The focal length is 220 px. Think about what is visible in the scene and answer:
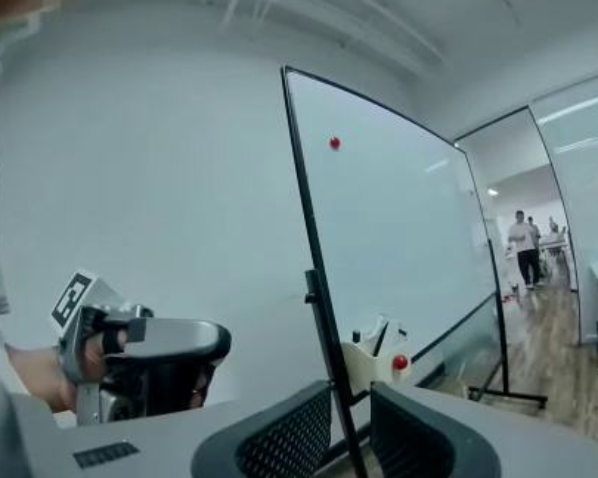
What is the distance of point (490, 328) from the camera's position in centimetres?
166.6

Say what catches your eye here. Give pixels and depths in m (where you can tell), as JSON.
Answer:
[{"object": "person", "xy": [524, 248]}, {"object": "tray", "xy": [366, 366], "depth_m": 0.384}, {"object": "whiteboard", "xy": [381, 219], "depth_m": 0.609}]

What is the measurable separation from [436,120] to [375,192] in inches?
100.51

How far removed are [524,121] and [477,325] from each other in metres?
2.209

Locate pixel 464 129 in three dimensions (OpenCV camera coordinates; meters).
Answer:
(1.767, -1.331, 1.976)

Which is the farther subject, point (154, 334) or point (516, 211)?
point (516, 211)

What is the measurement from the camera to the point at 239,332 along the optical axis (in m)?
1.075

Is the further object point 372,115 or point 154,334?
point 372,115

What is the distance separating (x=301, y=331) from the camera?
3.927 ft

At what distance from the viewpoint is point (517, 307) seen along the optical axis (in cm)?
151.3

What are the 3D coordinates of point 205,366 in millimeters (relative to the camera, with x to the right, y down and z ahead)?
(-78, 96, 159)

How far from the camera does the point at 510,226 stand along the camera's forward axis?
1.799m

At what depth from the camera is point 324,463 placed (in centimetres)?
96.2

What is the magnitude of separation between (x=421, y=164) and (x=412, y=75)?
2.670 metres

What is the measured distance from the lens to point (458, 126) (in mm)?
2030

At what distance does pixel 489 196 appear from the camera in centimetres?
192.3

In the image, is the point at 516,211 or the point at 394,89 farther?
the point at 394,89

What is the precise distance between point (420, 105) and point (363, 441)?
3613 mm
